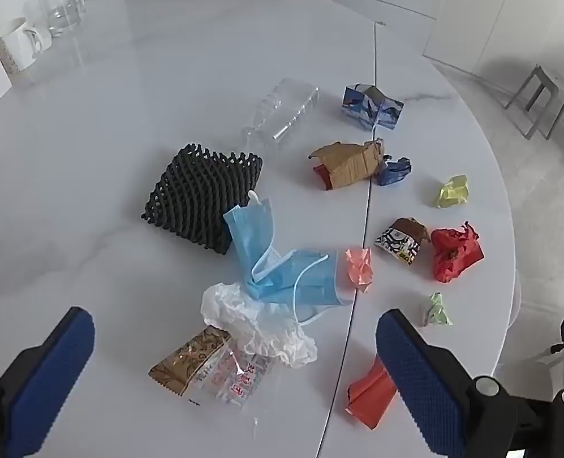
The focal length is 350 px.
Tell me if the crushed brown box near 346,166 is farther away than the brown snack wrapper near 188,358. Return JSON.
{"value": true}

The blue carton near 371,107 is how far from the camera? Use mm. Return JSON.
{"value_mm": 477}

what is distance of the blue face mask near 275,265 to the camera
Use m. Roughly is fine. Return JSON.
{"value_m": 0.33}

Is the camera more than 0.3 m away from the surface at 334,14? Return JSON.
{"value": true}

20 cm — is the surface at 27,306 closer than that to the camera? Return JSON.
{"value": false}

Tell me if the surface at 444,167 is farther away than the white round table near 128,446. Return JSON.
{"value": true}

